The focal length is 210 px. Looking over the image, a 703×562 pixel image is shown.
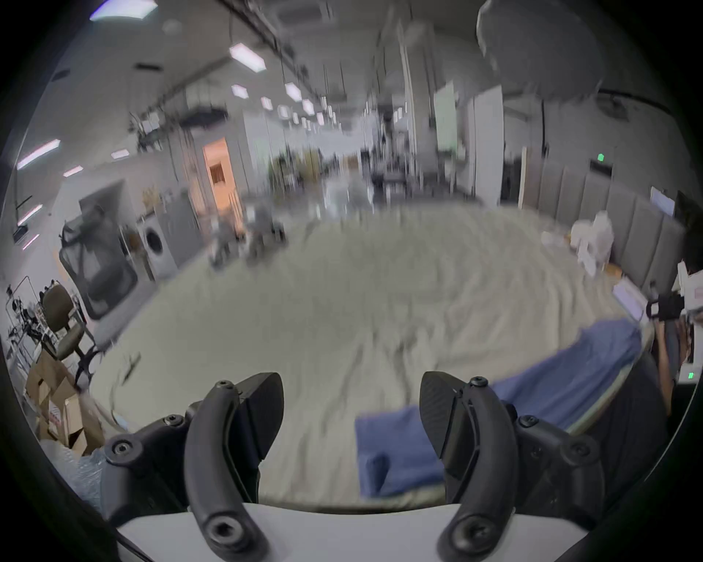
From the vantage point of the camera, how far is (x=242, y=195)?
19.356ft

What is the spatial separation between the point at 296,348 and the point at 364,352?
0.435 ft

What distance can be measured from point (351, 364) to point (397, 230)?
1.985 feet

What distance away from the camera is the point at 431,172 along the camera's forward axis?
14.929 feet

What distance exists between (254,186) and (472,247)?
702.7cm

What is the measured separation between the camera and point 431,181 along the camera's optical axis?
4489 millimetres

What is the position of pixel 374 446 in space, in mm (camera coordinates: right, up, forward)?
(30, -218, 217)

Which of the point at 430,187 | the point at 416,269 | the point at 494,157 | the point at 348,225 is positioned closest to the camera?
the point at 416,269

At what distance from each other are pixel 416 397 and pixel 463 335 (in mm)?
154

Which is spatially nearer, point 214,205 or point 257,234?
point 257,234

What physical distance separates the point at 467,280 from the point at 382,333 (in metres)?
0.275

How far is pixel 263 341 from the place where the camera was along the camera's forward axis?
40.1 centimetres

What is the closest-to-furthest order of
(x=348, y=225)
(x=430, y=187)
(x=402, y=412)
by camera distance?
(x=402, y=412) → (x=348, y=225) → (x=430, y=187)

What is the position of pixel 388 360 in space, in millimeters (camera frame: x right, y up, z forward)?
(62, -134, 331)

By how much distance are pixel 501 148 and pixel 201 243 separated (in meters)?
4.117

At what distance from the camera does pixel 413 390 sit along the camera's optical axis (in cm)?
27.9

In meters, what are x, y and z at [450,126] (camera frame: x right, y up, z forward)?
(1.827, 2.893, 2.863)

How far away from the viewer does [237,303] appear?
529 millimetres

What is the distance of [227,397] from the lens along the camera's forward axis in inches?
2.54

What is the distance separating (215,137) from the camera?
4.813 metres

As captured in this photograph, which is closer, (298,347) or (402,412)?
(402,412)

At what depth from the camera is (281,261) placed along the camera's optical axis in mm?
706
